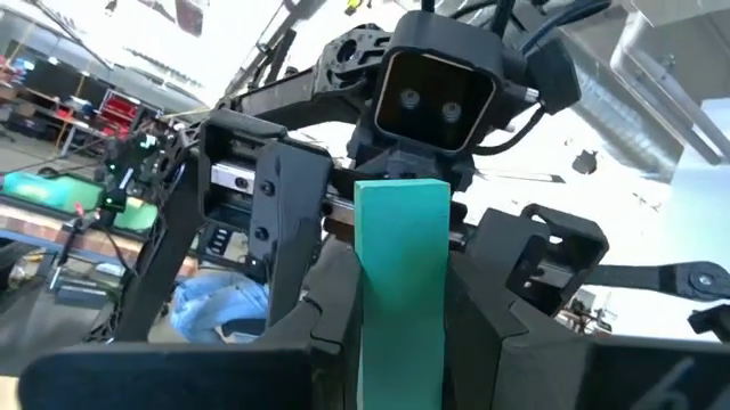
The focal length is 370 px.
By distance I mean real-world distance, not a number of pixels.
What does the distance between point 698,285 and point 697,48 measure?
277.1 cm

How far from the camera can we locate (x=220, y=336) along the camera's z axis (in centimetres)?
180.3

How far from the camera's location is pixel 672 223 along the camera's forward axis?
123.70 inches

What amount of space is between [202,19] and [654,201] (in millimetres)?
5022

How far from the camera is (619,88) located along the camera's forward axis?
9.658 feet

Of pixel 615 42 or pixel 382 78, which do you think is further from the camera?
pixel 615 42

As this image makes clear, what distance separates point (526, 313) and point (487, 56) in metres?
0.122

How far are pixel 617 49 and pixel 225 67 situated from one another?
382.1 cm

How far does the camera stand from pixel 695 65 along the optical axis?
2.513 metres

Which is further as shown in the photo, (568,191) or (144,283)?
(568,191)

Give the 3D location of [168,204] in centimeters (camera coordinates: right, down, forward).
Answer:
(-22.4, -0.5, 41.3)

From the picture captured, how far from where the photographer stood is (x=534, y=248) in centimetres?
15.4

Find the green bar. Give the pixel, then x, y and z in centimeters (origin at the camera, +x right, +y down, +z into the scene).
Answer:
(402, 289), at (0.9, 2.2, 10.0)

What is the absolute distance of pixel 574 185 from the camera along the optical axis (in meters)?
3.781

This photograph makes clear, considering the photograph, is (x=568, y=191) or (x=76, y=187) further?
(x=568, y=191)

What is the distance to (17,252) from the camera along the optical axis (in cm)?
188.2

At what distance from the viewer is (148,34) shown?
13.348ft

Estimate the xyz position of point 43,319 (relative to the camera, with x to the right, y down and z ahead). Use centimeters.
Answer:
(-188.6, 64.7, 213.1)
